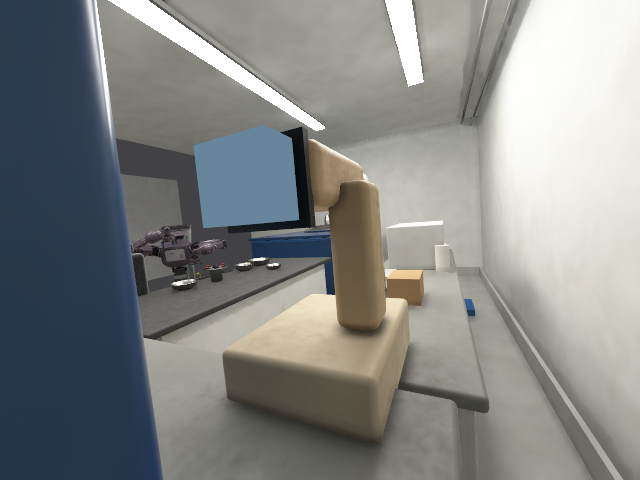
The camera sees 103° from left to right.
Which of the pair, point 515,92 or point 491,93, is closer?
point 515,92

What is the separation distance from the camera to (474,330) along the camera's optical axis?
2870 millimetres

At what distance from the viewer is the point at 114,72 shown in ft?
8.98

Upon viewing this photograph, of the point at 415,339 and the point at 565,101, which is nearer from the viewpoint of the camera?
the point at 415,339

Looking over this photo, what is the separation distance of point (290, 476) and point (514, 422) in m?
1.85

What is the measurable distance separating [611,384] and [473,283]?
372.3 centimetres

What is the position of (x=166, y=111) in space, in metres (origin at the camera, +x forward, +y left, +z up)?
(3.708, 2.218, 1.856)

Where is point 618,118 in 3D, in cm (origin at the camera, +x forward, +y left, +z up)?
(107.7, -125.3, 51.0)

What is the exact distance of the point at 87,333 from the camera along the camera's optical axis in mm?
188

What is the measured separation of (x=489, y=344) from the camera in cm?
255.2

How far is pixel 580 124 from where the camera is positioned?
4.485 ft

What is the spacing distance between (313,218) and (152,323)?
1381mm

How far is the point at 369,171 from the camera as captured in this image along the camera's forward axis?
5940 mm

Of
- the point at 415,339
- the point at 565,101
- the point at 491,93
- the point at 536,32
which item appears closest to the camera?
the point at 415,339

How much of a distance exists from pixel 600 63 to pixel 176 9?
9.055ft

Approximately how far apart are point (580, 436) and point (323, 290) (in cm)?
242.1

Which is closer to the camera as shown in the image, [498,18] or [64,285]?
[64,285]

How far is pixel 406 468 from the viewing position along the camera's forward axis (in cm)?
48.0

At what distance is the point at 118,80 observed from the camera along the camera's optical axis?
113.46 inches

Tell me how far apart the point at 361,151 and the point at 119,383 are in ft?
20.55

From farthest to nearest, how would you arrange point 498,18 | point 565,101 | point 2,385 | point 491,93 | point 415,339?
point 491,93
point 498,18
point 565,101
point 415,339
point 2,385

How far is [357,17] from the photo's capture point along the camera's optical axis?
2266 mm

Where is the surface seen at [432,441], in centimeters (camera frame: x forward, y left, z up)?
(53.2, -23.3, -41.7)
